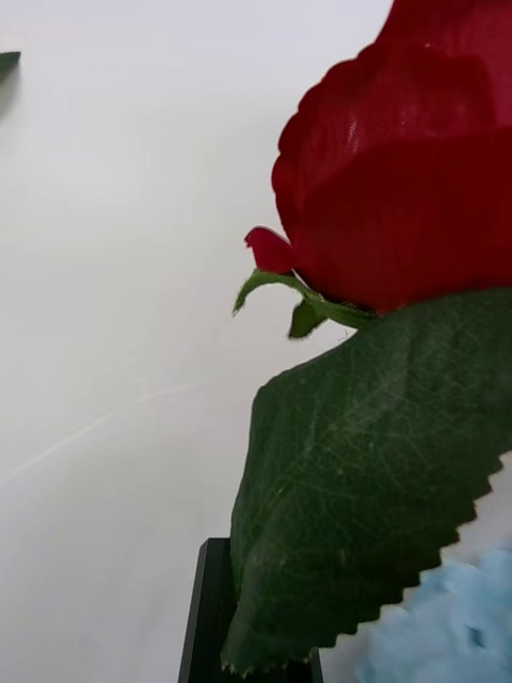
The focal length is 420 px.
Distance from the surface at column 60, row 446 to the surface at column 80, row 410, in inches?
Approximately 0.8 in
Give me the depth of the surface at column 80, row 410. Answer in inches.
Approximately 8.3 in
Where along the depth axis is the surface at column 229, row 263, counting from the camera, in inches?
Approximately 9.4 in
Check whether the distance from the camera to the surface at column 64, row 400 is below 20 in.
Yes
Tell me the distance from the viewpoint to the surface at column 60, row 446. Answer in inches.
Approximately 8.1 in
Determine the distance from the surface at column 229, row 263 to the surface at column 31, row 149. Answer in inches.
Approximately 5.3 in
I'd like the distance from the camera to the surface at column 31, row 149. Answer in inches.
Approximately 9.5 in
